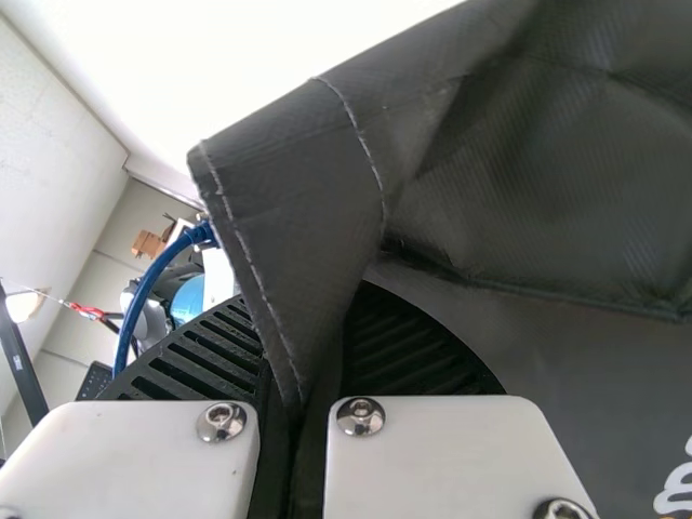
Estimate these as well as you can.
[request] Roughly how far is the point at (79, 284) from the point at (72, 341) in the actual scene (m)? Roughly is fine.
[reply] 0.7 meters
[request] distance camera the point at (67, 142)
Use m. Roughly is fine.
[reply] 3.2 meters
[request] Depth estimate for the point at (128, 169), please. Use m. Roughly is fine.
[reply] 4.0 meters
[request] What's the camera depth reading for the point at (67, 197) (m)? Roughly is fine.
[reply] 3.5 meters
